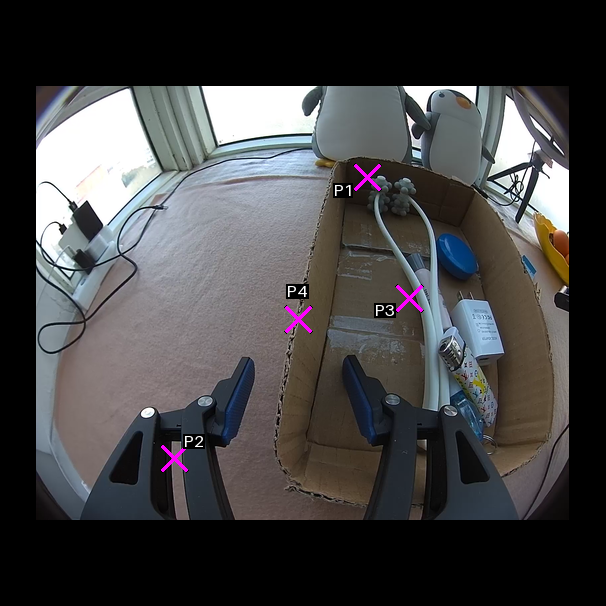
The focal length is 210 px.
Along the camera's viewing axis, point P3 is 14.7 cm out.
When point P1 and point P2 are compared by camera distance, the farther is point P1.
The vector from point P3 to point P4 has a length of 11.0 cm.
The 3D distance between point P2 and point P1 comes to 31.9 cm.
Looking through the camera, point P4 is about 8.3 cm away.
